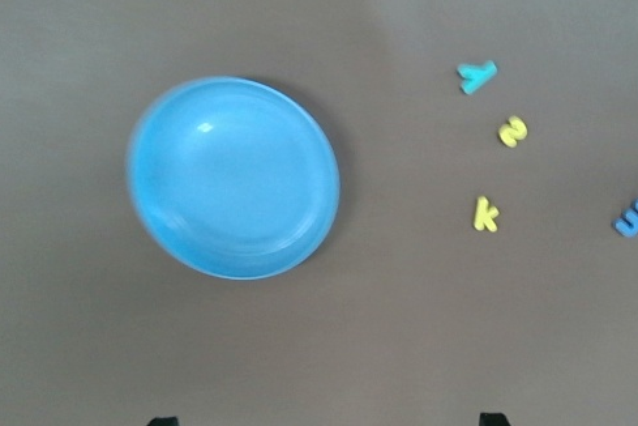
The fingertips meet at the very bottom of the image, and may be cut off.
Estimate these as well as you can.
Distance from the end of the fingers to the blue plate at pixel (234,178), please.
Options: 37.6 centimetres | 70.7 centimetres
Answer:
37.6 centimetres
